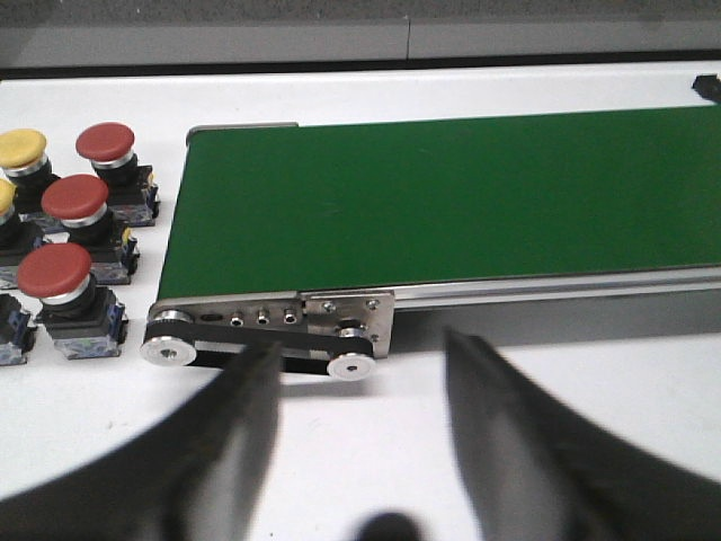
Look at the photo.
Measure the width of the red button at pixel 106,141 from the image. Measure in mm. 36 mm
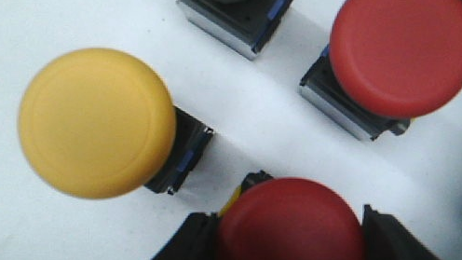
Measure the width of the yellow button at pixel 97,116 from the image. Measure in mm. 38 mm
